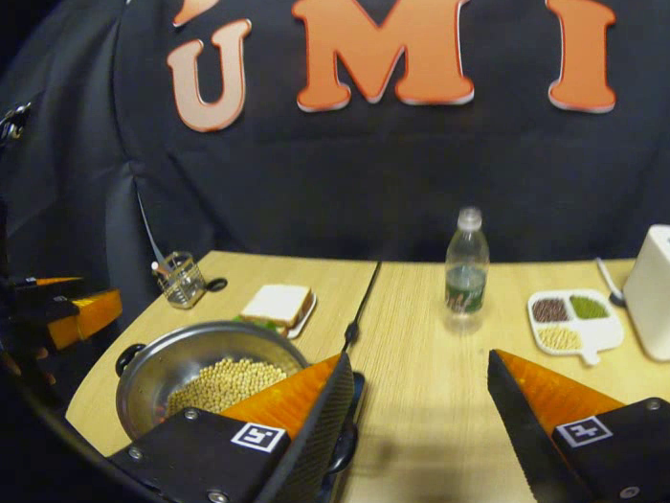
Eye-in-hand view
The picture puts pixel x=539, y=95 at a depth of 332 mm.
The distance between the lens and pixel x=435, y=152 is 469 mm.
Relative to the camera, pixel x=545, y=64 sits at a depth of 292 mm.
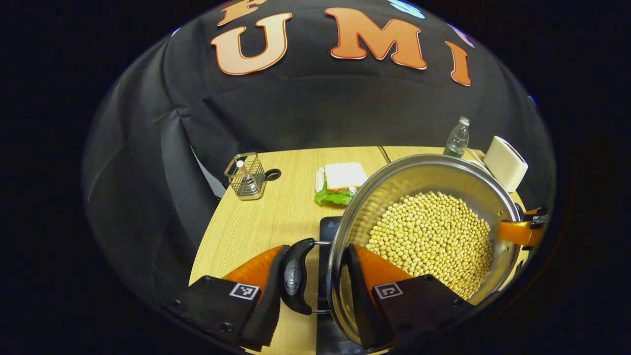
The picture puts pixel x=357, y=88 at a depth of 410 mm.
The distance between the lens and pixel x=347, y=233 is 122 mm.
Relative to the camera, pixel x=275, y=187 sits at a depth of 485 mm.
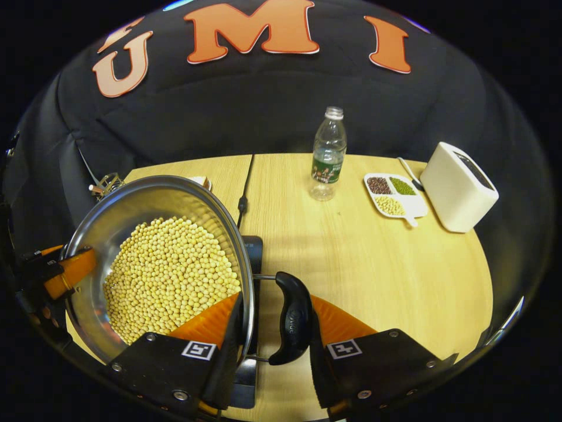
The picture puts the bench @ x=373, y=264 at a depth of 281 mm.
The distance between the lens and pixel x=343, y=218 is 350 mm.
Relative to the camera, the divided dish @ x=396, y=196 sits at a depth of 381 mm.
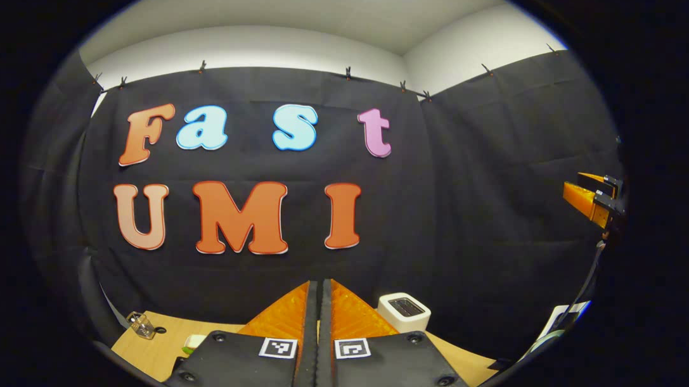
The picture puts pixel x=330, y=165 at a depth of 753 mm.
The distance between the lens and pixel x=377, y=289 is 765 mm.
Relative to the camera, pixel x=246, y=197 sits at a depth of 622 mm.
